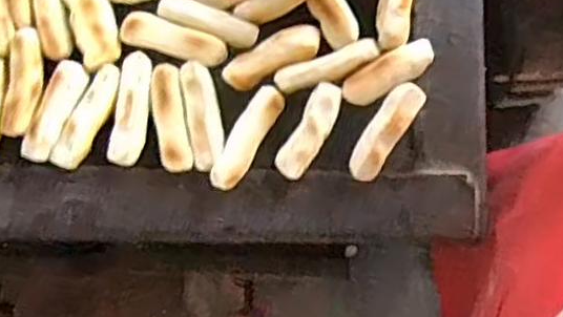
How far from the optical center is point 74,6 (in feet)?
1.546

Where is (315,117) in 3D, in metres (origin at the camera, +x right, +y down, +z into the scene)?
(0.022, -0.027, 0.448)

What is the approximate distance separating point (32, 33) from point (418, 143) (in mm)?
269

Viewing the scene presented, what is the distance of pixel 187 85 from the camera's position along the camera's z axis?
0.459 metres

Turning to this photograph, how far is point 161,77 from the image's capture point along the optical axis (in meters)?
0.459

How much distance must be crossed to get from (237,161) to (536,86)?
765 millimetres

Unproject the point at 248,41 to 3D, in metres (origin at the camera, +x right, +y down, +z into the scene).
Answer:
(-0.022, -0.079, 0.466)

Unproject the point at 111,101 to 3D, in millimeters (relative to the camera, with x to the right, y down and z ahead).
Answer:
(-110, -38, 463)

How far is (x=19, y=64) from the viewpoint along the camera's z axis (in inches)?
18.61

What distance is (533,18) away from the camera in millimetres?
1033

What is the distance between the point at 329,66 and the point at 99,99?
5.97 inches

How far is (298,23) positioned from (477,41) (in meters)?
0.126

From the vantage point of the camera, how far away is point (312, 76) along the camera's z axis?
0.450m

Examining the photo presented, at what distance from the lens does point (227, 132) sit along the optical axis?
0.457 metres

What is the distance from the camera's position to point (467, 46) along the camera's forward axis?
1.544 ft

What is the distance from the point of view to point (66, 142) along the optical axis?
0.464 m

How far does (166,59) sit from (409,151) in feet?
0.575

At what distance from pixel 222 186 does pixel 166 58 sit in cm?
9.8
